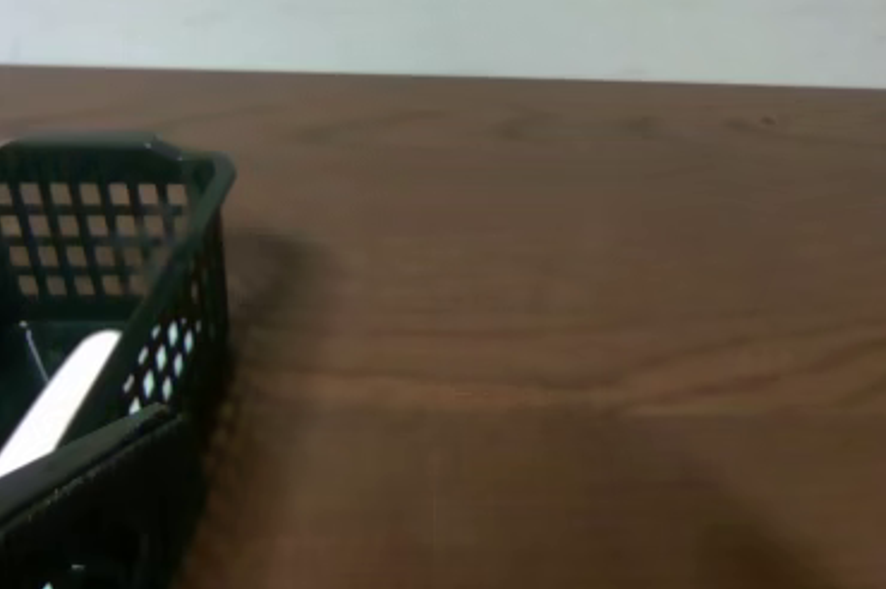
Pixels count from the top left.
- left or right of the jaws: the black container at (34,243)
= left
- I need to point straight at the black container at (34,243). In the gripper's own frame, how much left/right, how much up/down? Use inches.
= left: 9.1 / down: 3.5
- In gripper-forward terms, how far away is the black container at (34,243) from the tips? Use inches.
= 8.9
